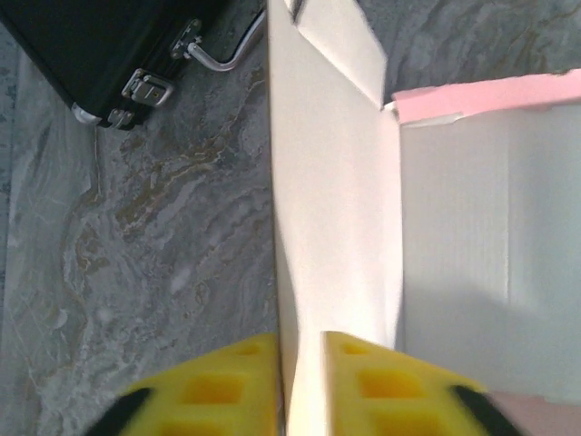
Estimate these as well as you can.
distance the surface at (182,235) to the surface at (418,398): 293mm
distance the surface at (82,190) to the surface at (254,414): 384mm
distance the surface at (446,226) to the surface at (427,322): 70mm
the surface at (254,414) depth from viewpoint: 56mm
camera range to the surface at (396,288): 251mm
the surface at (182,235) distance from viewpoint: 326mm
